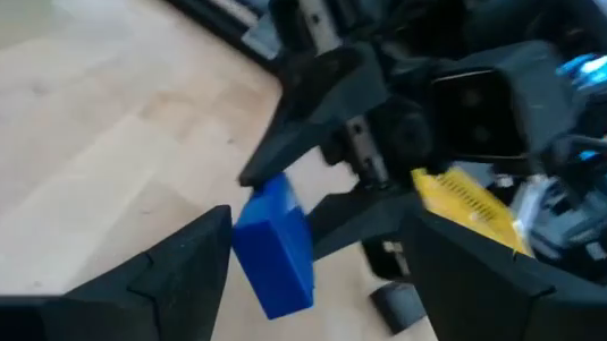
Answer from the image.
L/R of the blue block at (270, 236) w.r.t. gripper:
left
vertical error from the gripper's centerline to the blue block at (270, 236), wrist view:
down: 0.2 cm
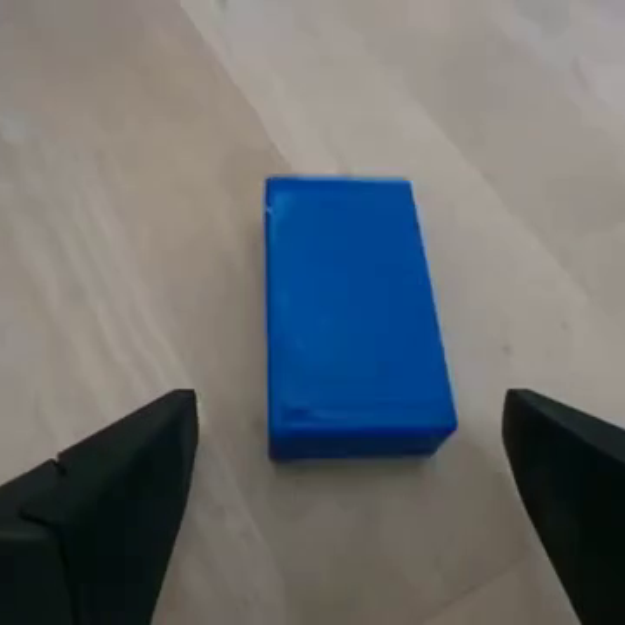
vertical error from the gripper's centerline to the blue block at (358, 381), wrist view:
up: 0.7 cm
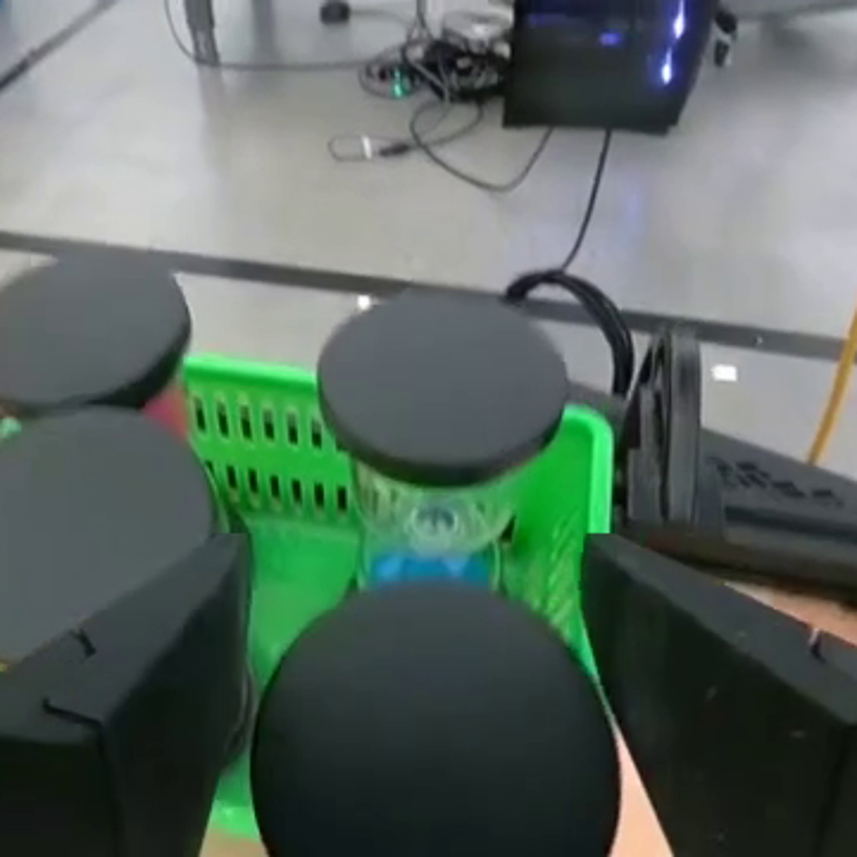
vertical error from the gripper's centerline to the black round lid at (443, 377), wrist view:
up: 1.3 cm
